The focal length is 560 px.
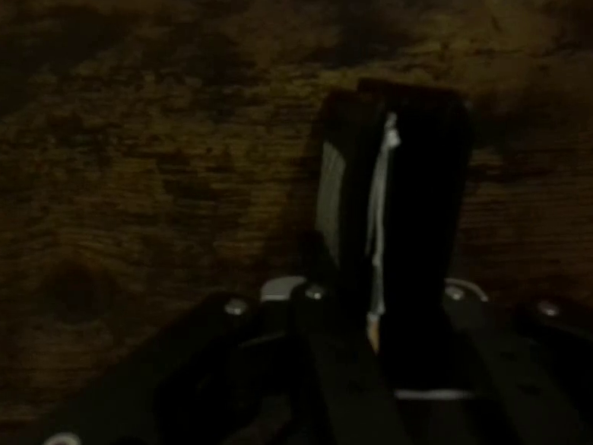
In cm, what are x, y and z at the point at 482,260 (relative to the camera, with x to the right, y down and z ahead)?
(6.9, 1.4, 21.5)

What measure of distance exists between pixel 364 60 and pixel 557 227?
0.307 feet

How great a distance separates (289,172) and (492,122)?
0.241 feet

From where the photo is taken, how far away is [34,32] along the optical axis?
7.57 inches

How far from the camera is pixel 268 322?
12.4cm

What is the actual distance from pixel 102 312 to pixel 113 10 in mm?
114

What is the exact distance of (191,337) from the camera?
0.108m

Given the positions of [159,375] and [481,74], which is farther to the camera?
[481,74]

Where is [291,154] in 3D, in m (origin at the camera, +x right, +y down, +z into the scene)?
(-0.002, -0.025, 0.204)

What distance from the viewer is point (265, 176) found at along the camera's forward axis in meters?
0.206

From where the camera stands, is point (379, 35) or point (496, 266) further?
point (496, 266)

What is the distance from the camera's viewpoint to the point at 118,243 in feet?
0.692

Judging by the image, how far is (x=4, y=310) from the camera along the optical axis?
0.217 metres

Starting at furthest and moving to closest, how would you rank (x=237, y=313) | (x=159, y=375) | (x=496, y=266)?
(x=496, y=266) → (x=237, y=313) → (x=159, y=375)

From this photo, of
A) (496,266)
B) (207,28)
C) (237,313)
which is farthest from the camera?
(496,266)

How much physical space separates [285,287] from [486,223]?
0.325 feet

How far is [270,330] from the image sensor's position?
0.122 meters

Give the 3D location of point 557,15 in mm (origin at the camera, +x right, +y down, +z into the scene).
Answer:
(87, -69, 195)

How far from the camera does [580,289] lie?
0.714 ft

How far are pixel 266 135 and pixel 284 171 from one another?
1.5 cm

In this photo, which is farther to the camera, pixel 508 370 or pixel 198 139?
pixel 198 139

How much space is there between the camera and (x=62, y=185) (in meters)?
0.205

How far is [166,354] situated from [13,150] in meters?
0.139
